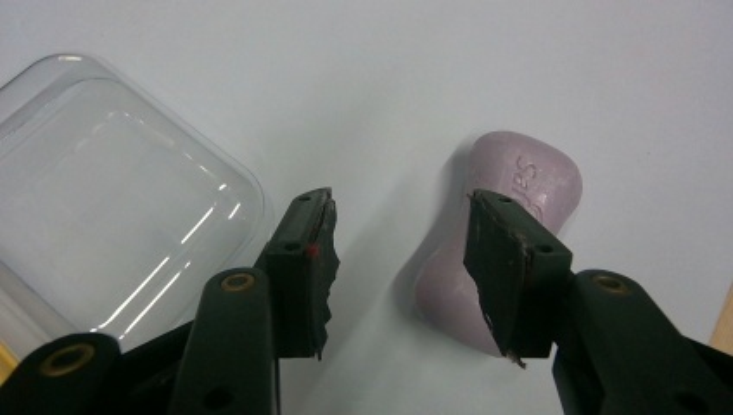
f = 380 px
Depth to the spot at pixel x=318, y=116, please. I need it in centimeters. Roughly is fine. Approx. 19 centimeters
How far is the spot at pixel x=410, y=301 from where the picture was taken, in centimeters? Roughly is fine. Approx. 16 centimeters
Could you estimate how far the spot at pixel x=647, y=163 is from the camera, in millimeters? Approx. 189 millimeters
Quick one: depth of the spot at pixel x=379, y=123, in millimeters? Approx. 189 millimeters
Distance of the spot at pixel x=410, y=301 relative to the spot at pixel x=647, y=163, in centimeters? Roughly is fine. Approx. 14 centimeters
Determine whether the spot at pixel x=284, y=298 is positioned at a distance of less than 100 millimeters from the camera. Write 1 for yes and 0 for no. 1
